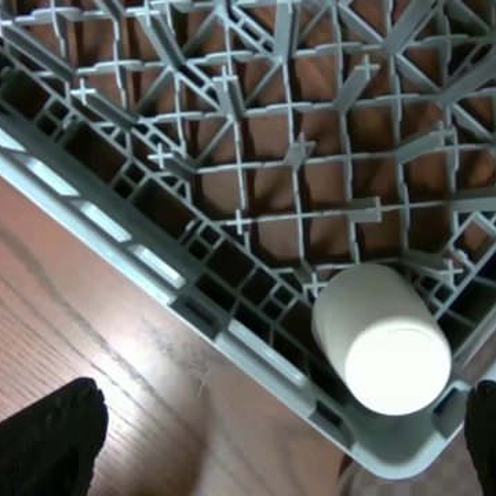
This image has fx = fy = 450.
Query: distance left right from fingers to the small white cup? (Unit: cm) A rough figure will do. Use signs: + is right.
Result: 5
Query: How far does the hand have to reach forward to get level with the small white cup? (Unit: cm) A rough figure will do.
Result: 12
